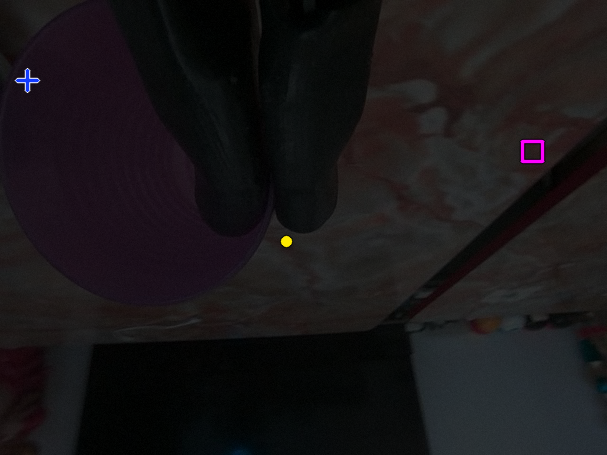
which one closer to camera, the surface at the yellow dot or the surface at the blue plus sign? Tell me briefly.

The nearer one is the surface at the blue plus sign.

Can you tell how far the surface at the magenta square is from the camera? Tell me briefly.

It's roughly 330 mm from the lens.

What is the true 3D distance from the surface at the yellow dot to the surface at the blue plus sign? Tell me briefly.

The distance is about 357 mm.

